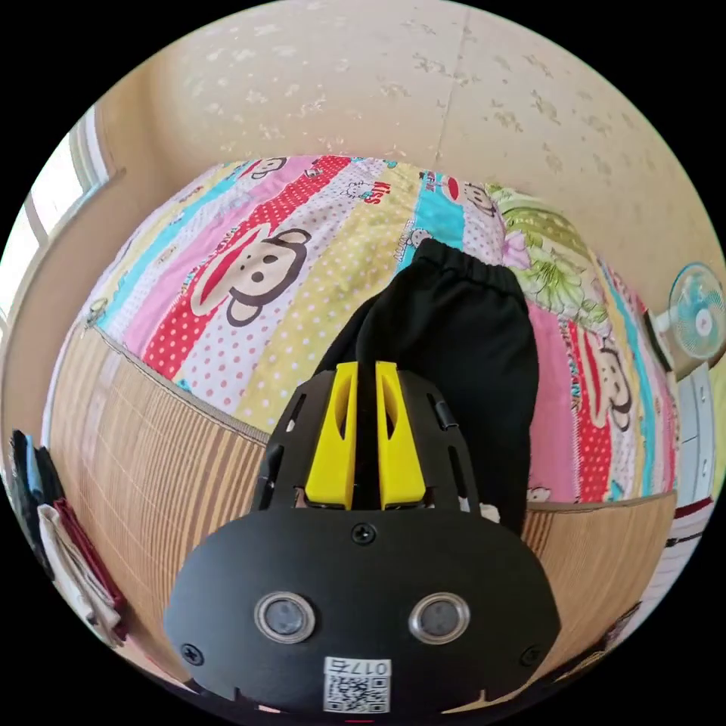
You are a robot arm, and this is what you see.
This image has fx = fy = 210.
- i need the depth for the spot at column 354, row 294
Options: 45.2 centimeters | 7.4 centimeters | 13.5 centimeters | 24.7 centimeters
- 24.7 centimeters
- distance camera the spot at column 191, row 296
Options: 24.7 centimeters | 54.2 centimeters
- 24.7 centimeters
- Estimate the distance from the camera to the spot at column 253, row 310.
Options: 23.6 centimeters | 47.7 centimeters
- 23.6 centimeters
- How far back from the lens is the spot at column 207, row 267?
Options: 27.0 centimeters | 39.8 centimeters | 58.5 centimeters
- 27.0 centimeters
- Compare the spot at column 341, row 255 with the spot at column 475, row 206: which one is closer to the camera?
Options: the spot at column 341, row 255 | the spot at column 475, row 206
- the spot at column 341, row 255
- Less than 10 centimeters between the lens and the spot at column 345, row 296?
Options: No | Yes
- No
